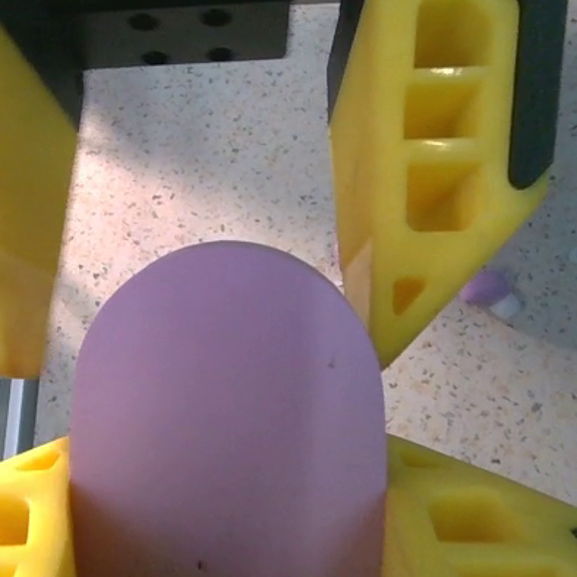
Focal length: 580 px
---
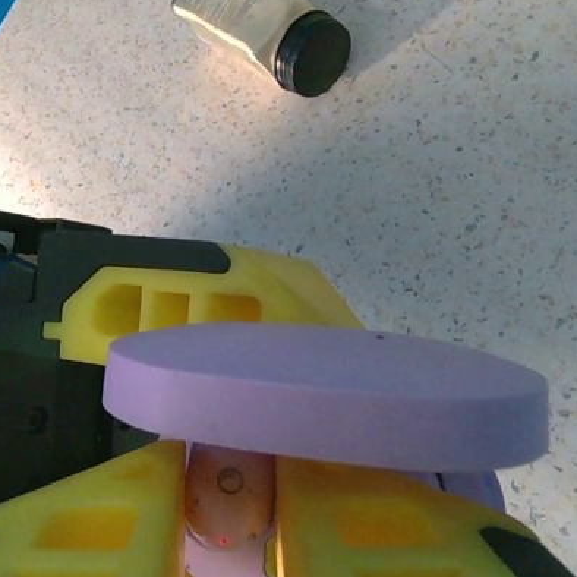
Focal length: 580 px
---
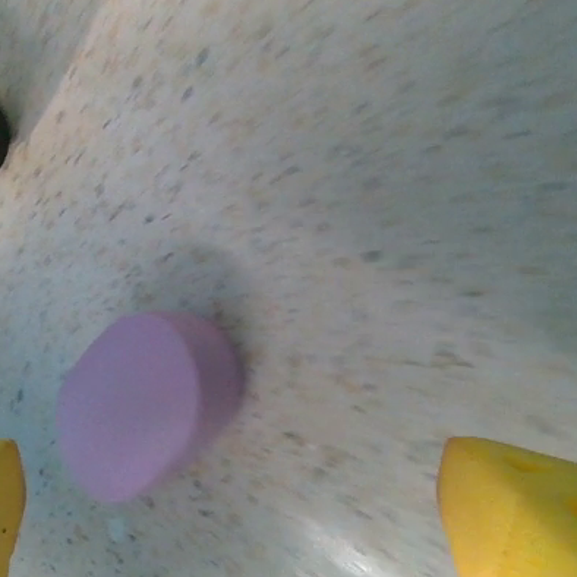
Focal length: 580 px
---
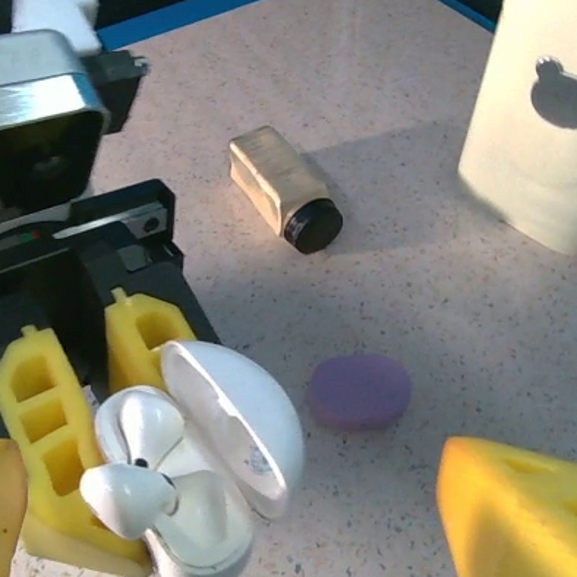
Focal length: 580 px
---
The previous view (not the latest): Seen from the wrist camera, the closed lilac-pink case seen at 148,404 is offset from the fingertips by 2.0 cm to the left.
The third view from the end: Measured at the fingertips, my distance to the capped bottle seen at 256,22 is 26.0 cm.
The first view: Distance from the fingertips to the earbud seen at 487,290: 20.3 cm.
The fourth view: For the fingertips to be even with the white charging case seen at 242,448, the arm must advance 2.4 cm.
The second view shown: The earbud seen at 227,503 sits 0.7 cm from the gripper's fingertips.
